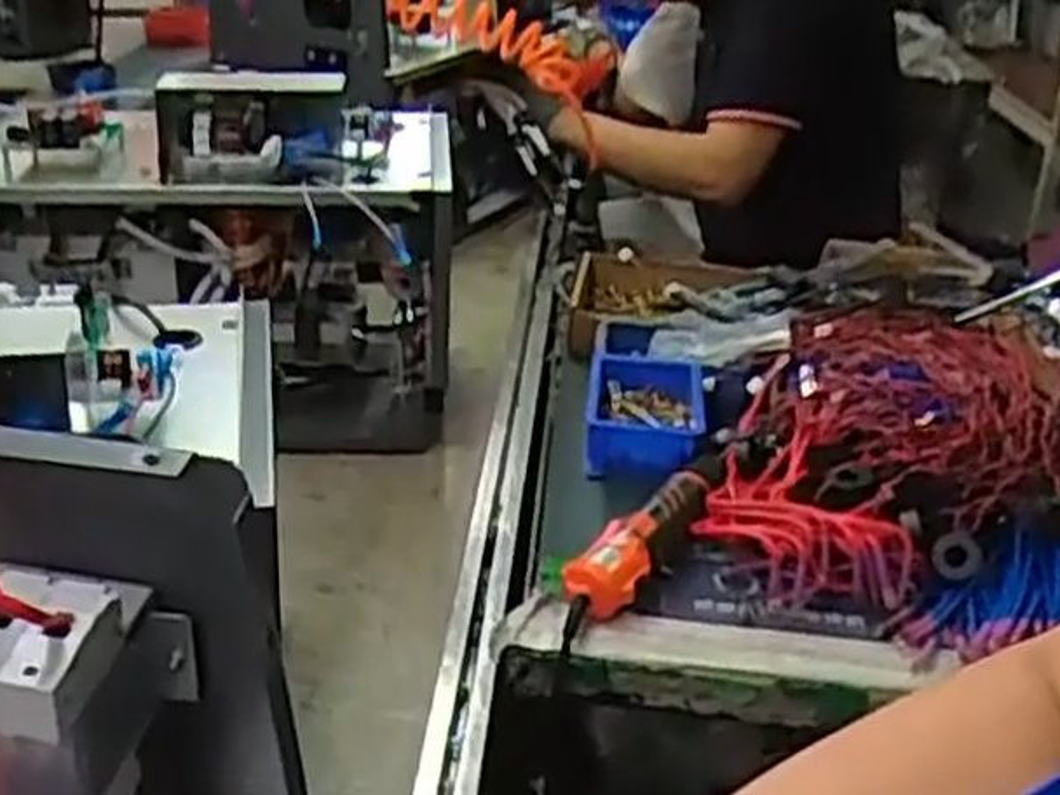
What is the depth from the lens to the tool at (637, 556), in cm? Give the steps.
Opposite edges: (563, 626), (726, 468)
Actual size across the view ≈ 17.2 cm
Size in pixels = sqrt((726 - 563)^2 + (626 - 468)^2) = 227 px
Focal length ≈ 1290 px
Depth = focal length * actual size / size in pixels = 1290 * 17.2 / 227 = 97.7 cm
